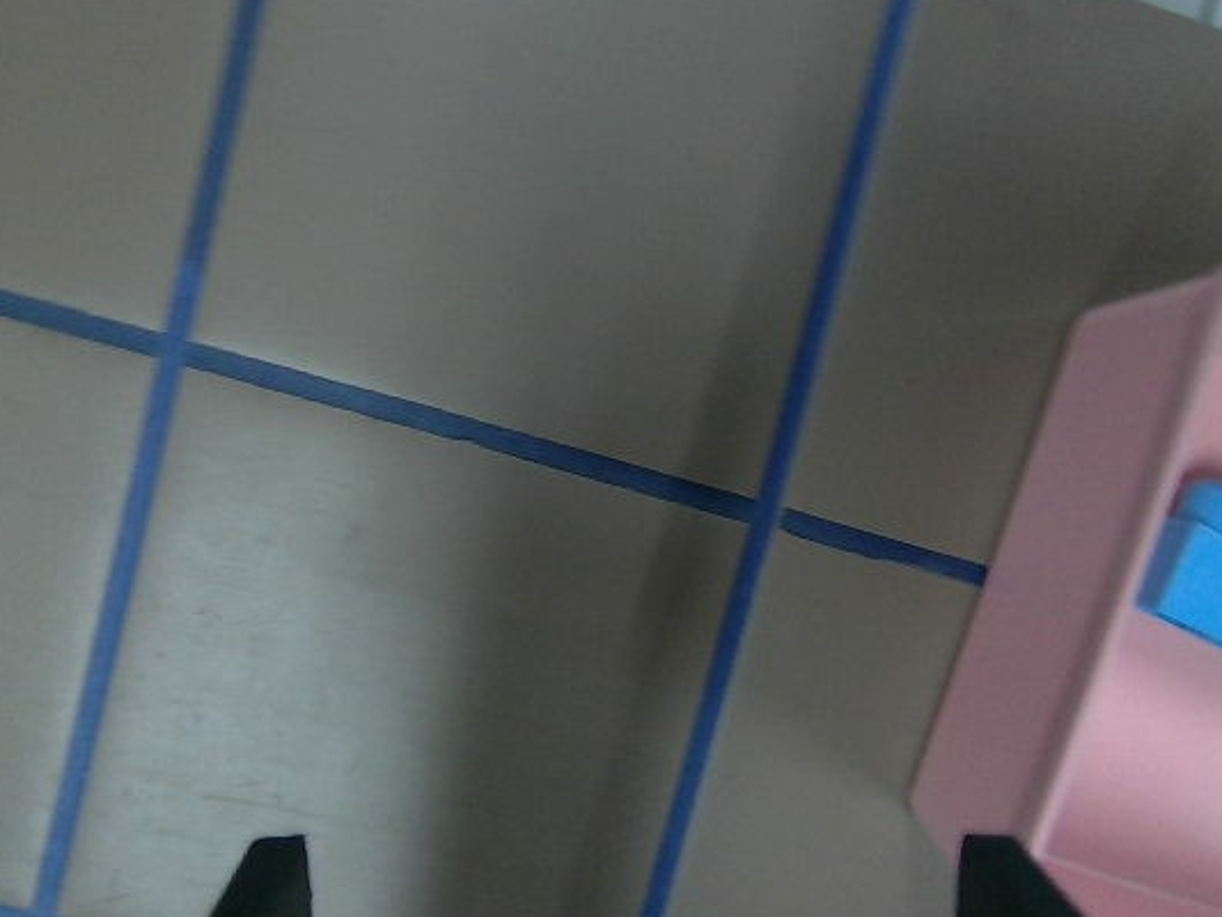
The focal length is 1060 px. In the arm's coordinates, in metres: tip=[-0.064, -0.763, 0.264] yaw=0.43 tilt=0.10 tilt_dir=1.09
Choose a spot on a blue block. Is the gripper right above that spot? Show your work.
Blue block: at (1211, 585)
Going straight down, the gripper lands at: (540, 581)
Error right in the image ≈ 0.257 m
Error up in the image ≈ -0.005 m
Image right, in the arm's axes = (cos(yaw), sin(yaw)) = (cos(0.43), sin(0.43)) = (0.909, 0.417)
Image up, in the arm's axes = (-sin(yaw), cos(yaw)) = (-0.417, 0.909)
Move = error right × image right + error up × image up = 0.257 × (0.909, 0.417) + (-0.005) × (-0.417, 0.909) = (0.236, 0.103) m
Target = tip + move = (-0.064, -0.763) + (0.236, 0.103) = (0.172, -0.660) m
Distance to move = √(0.236² + 0.103²) = 0.257 m
Lined up (within 0.02 m)? 0.257 ≥ 0.02, so no
